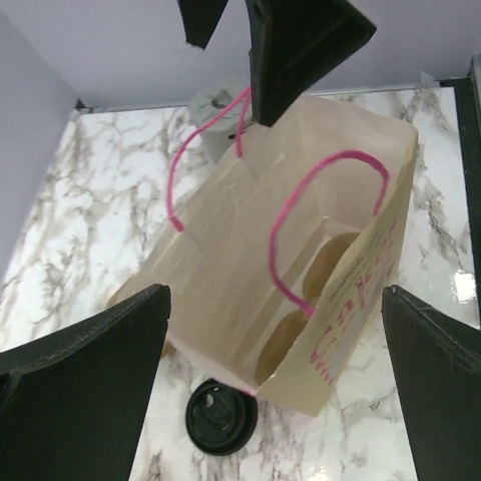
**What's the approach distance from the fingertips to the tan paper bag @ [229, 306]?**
12.3 centimetres

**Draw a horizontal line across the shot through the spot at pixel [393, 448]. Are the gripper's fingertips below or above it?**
above

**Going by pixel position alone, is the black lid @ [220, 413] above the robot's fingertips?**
no

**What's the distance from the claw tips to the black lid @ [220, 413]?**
36.8 centimetres

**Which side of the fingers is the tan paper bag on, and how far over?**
5.4 centimetres to the left

